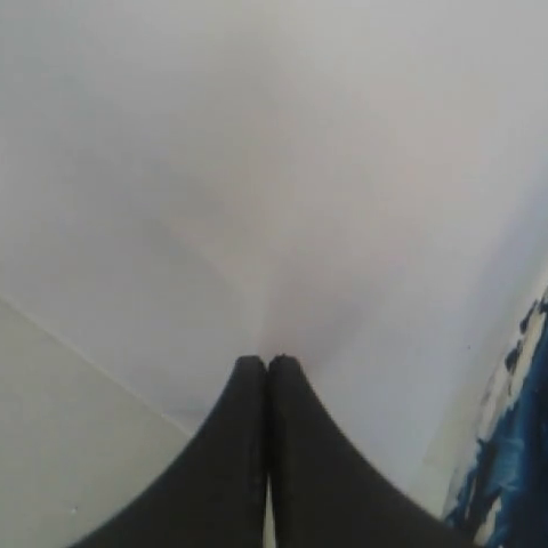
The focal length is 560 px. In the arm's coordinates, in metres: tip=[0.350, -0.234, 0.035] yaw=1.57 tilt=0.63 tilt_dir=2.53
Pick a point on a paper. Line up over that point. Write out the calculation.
Paper: at (272, 183)
Where the gripper would land: (245, 392)
Offset right in the picture ≈ 0.008 m
Offset up in the picture ≈ 0.051 m
Picture right, in the arm's axes = (cos(yaw), sin(yaw)) = (cos(1.57), sin(1.57)) = (0.001, 1.000)
Picture up, in the arm's axes = (-sin(yaw), cos(yaw)) = (-1.000, 0.001)
Move = offset right × picture right + offset up × picture up = 0.008 × (0.001, 1.000) + 0.051 × (-1.000, 0.001) = (-0.051, 0.008) m
Target = tip + move = (0.350, -0.234) + (-0.051, 0.008) = (0.299, -0.226) m
Length of the move = √((-0.051)² + 0.008²) = 0.052 m
Lined up to begin with (within 0.02 m)? 0.052 ≥ 0.02, so no
